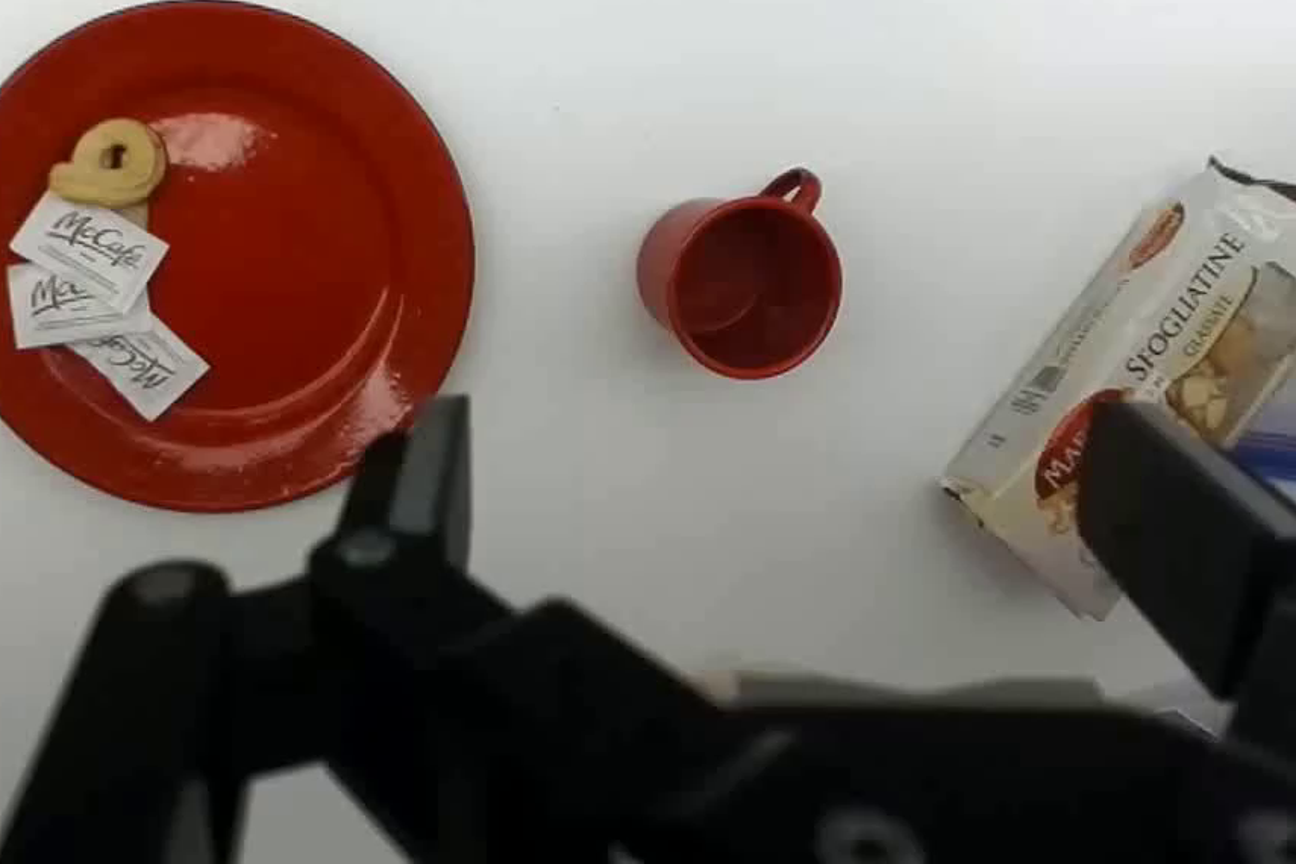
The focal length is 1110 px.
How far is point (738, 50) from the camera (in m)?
0.611
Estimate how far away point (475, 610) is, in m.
0.105
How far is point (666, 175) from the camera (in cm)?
61.5
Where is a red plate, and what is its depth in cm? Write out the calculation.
Pixel: (302, 243)
Edges: (13, 430), (391, 75)
Span in the image = √((391 − 13)² + (430 − 75)²) = 519 px
True span ≈ 25.9 cm
Distance from the camera = focal length × true span / span in the image = 1110 × 25.9 / 519 = 55.4 cm
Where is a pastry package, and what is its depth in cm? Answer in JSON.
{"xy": [1152, 379], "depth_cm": 60.6}
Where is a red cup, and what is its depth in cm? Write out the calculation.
Pixel: (741, 287)
Edges: (652, 313), (839, 256)
Span in the image = √((839 − 652)² + (313 − 256)²) = 195 px
True span ≈ 10.1 cm
Distance from the camera = focal length × true span / span in the image = 1110 × 10.1 / 195 = 57.5 cm
